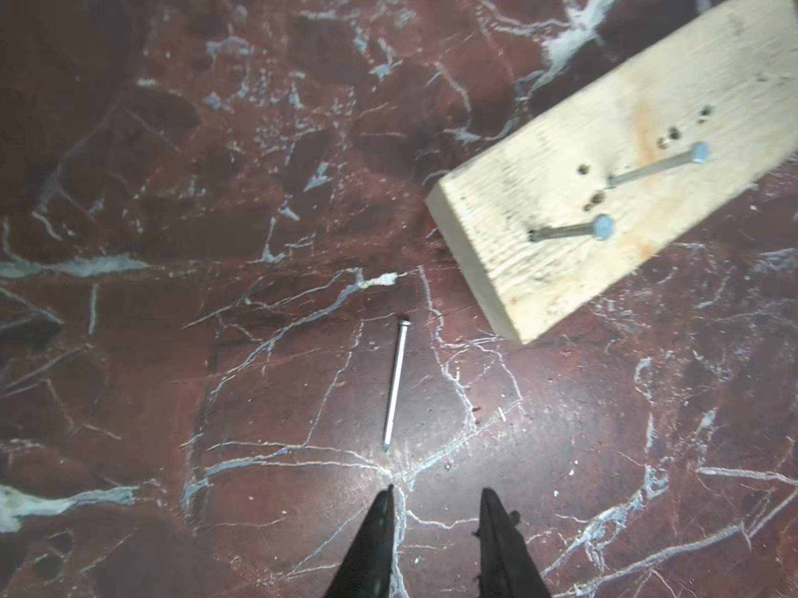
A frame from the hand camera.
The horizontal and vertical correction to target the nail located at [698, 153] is 4 inches right and 3 inches up.
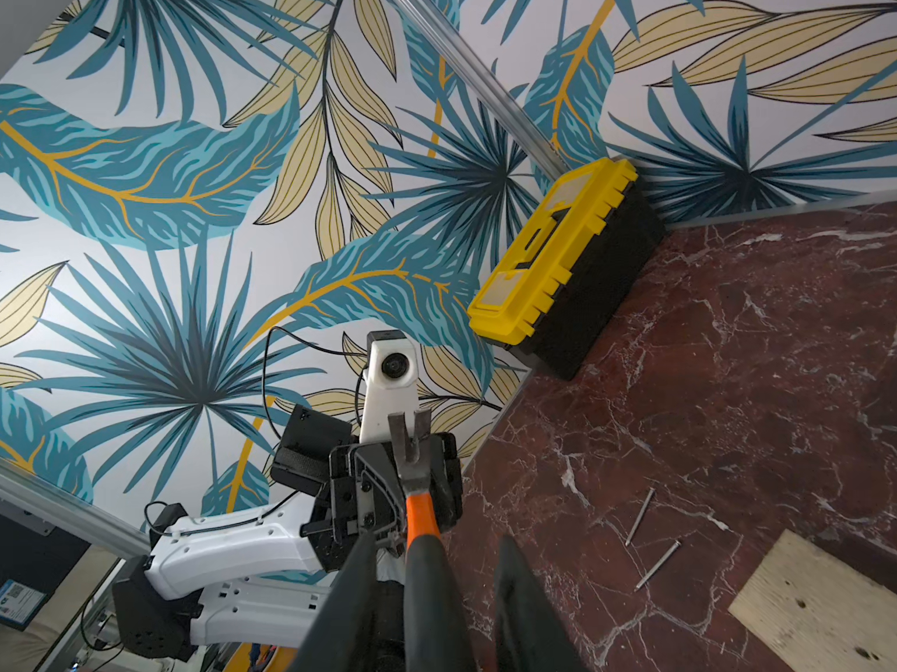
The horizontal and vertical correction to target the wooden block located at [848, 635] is 11 inches right and 8 inches down.
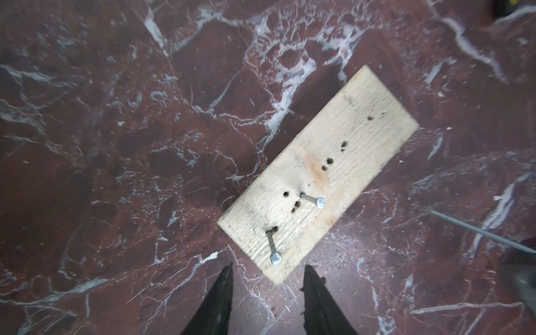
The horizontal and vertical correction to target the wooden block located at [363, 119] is 4 inches right and 2 inches up.
